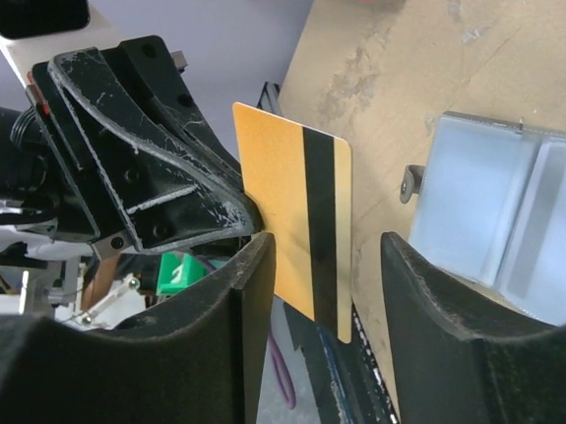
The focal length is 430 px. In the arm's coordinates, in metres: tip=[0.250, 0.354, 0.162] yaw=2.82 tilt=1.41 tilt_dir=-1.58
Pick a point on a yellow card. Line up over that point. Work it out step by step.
Yellow card: pixel (296, 160)
Going straight down, the gripper lands at: (327, 238)
Offset right in the image: about 0.010 m, ignoring height (the point only appears left of the landing spot because of the viewpoint)
Offset up in the image: about 0.022 m
Image right, in the arm's axes = (cos(yaw), sin(yaw)) = (cos(2.82), sin(2.82)) = (-0.949, 0.316)
Image up, in the arm's axes = (-sin(yaw), cos(yaw)) = (-0.316, -0.949)
Move = offset right * image right + offset up * image up = 0.010 * (-0.949, 0.316) + 0.022 * (-0.316, -0.949) = (-0.016, -0.018) m
New position = tip + move = (0.250, 0.354) + (-0.016, -0.018) = (0.234, 0.336) m
Length of the move = sqrt((-0.016)^2 + (-0.018)^2) = 0.024 m
Lined up to begin with (within 0.02 m)? 0.024 >= 0.02, so no
